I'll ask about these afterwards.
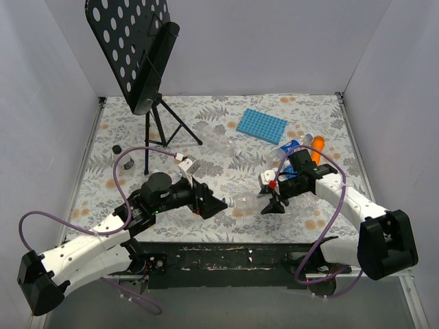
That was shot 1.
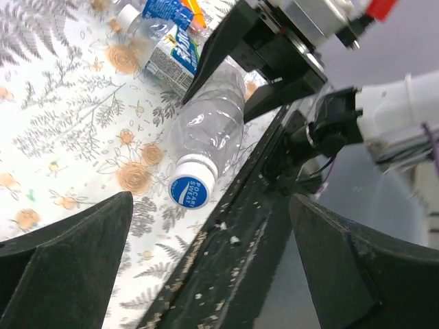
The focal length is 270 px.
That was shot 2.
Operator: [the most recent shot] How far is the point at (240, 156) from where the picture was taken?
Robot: 17.4 inches from the camera.
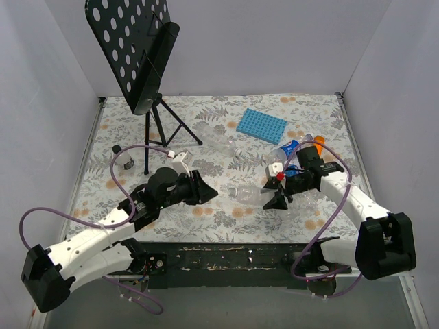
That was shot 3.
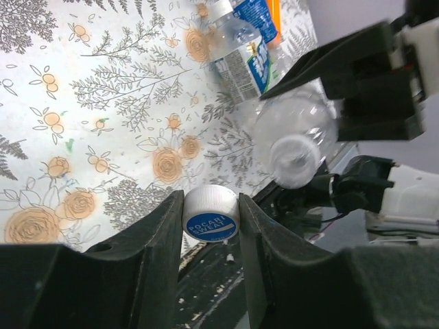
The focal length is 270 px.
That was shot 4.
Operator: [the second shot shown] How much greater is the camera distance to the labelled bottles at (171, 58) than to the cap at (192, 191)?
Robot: Something like 6.7 inches.
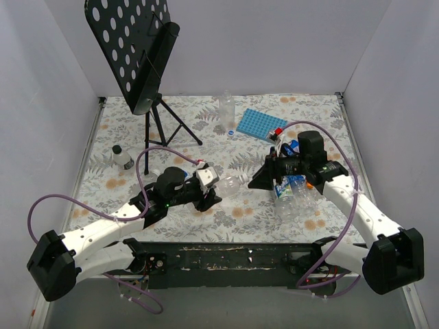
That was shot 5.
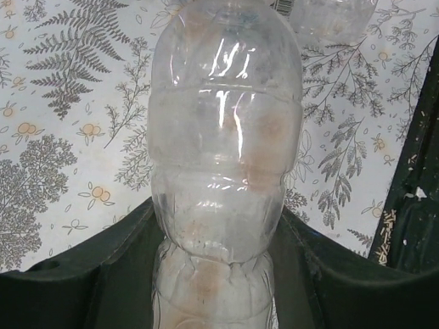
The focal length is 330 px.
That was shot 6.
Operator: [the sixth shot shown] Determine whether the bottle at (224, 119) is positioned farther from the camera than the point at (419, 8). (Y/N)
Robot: N.
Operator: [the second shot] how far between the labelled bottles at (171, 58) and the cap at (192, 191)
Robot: 9.3 inches
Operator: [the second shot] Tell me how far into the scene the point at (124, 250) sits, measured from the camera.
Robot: I'd estimate 11.7 inches.
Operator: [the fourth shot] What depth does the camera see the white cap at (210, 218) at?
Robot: Looks like 5.1 inches.
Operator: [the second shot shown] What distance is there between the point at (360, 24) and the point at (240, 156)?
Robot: Straight line: 11.2 inches.
